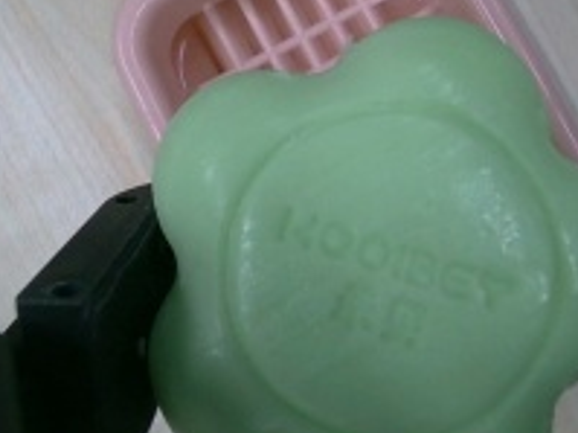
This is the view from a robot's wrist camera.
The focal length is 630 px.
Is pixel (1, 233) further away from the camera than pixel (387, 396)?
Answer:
Yes.
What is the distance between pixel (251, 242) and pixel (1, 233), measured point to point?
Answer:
0.131 meters.
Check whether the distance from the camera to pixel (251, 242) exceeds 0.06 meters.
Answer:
Yes.
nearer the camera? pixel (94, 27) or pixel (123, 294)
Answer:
Pixel (123, 294).
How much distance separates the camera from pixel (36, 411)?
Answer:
0.071 meters.
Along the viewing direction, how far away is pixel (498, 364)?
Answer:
0.070 meters.
